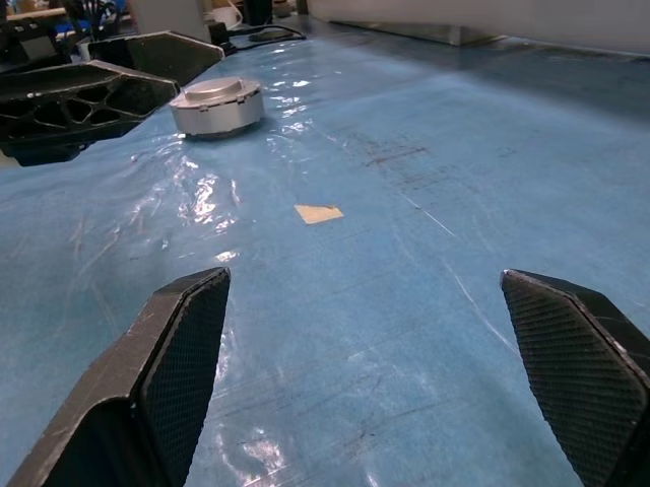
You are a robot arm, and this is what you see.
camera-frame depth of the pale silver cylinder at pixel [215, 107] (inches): 14.2
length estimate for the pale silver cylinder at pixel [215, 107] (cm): 8.4
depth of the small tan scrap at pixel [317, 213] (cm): 25.5
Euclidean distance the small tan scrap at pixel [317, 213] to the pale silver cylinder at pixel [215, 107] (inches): 6.9
